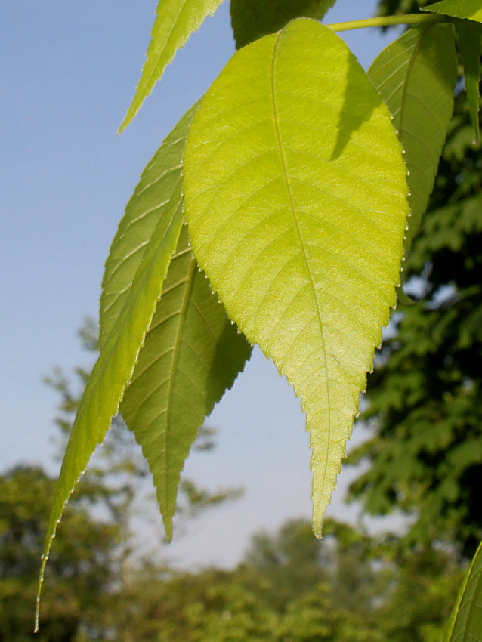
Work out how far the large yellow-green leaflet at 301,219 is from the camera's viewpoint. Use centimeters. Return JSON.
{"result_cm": 22.3}
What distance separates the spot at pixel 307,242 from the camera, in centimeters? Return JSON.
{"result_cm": 22.2}
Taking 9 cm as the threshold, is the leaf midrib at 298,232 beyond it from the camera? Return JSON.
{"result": true}
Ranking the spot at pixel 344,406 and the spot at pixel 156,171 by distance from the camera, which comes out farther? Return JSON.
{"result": "spot at pixel 156,171"}
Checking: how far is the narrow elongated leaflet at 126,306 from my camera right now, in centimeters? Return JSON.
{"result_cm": 25.6}
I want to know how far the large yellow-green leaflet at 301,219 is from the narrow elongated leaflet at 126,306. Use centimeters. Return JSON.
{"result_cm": 5.7}
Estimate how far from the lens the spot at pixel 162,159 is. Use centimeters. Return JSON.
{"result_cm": 27.2}
